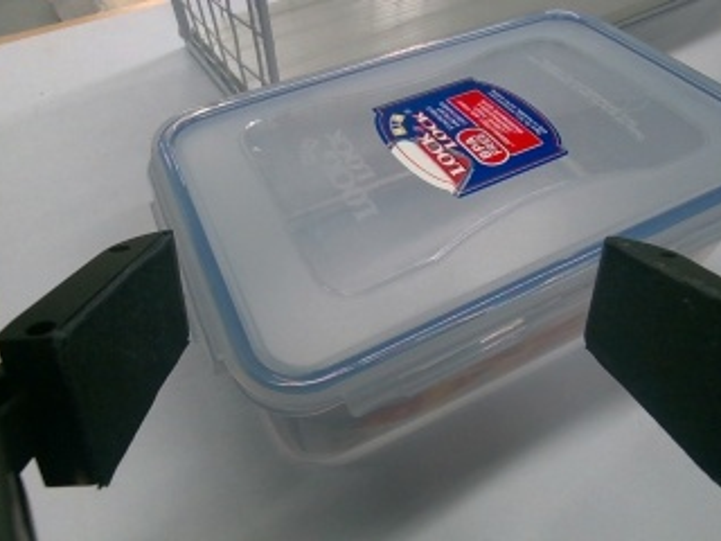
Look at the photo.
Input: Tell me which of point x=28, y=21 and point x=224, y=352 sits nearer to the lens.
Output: point x=224, y=352
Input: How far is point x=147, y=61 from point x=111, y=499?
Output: about 28.9cm
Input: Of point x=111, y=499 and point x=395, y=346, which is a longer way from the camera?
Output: point x=111, y=499
